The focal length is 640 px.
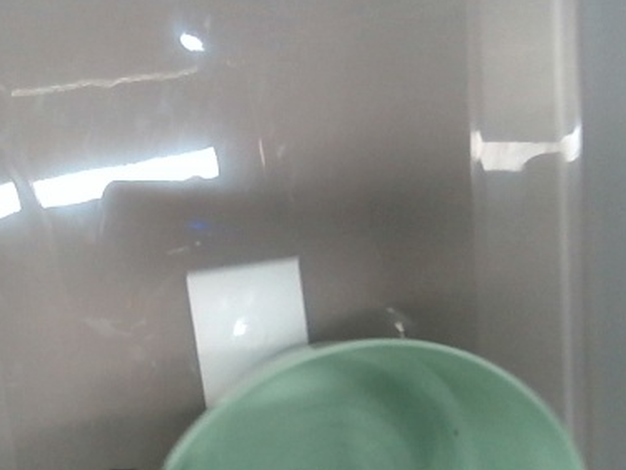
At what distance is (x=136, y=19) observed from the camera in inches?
7.60

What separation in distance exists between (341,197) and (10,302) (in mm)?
108

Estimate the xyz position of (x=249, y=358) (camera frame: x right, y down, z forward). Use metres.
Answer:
(-0.020, 0.039, 0.202)

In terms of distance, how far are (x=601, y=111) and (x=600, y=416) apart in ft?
0.33

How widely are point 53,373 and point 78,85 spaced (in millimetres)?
89

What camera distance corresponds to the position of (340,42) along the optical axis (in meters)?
0.20

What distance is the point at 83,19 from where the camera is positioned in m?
0.19

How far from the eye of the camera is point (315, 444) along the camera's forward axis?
20.5 centimetres

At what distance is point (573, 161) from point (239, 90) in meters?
0.11

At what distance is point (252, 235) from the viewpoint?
200mm

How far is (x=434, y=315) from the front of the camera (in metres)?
0.21

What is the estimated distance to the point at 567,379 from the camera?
21.7 centimetres

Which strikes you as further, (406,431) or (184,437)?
(406,431)

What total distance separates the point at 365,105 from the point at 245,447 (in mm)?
114

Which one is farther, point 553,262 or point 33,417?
point 553,262

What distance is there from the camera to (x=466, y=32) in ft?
0.68

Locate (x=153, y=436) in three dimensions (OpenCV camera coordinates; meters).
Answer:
(-0.051, 0.065, 0.198)

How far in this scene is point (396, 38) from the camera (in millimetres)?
204

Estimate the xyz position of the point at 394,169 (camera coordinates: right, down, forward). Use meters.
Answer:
(0.025, -0.020, 0.206)

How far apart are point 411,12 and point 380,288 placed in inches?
3.35
